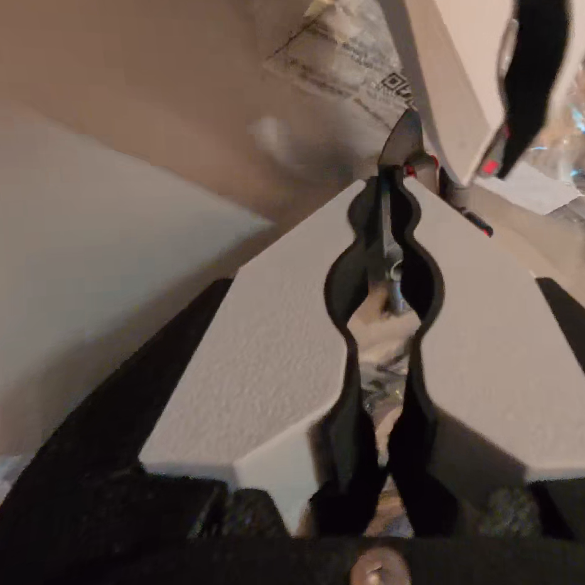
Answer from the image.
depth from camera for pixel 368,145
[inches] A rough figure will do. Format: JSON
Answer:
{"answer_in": 7}
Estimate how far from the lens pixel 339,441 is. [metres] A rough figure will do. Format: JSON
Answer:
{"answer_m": 0.08}
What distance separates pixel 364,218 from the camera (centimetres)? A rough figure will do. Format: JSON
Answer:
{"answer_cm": 12}
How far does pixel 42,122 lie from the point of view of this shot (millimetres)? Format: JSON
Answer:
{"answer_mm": 134}
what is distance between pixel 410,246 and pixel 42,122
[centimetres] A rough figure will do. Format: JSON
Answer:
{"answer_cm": 10}
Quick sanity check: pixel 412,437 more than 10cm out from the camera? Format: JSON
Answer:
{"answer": true}
